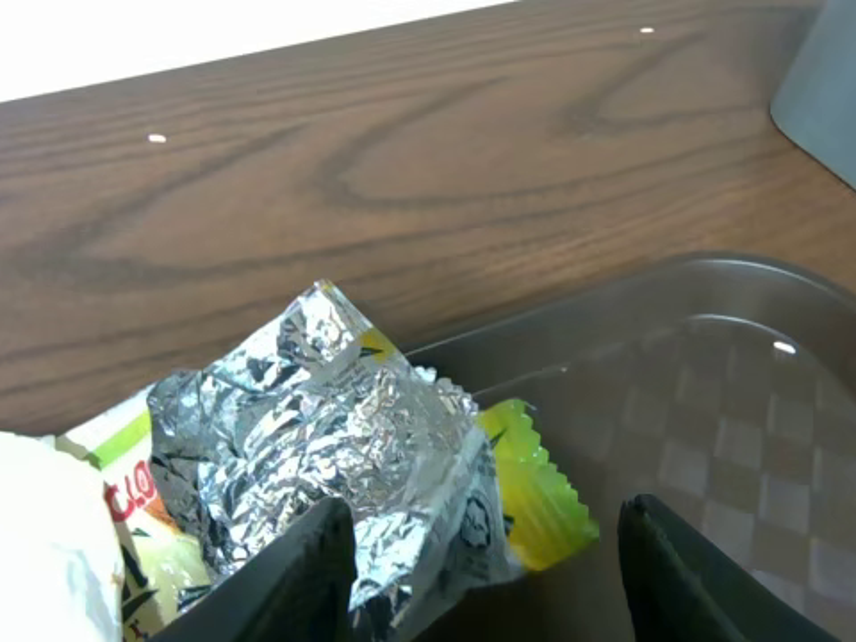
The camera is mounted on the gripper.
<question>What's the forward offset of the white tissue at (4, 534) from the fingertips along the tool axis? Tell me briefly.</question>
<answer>Roughly 1.0 cm.</answer>
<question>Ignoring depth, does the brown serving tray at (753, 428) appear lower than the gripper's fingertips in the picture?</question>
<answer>No.</answer>
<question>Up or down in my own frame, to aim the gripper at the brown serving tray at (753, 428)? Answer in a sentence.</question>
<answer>In gripper coordinates, the vertical direction toward the brown serving tray at (753, 428) is down.</answer>
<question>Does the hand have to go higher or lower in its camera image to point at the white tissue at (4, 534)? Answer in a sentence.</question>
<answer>Move the hand down.</answer>
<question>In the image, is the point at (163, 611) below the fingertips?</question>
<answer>Yes.</answer>
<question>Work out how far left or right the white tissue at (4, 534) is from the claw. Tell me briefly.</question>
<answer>9.2 cm to the left, roughly.</answer>
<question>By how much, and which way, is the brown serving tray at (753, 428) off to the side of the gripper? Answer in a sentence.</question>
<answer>My estimate is 7.3 cm to the right.</answer>
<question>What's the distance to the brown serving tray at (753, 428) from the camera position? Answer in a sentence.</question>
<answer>The camera is 15.7 cm from the brown serving tray at (753, 428).</answer>
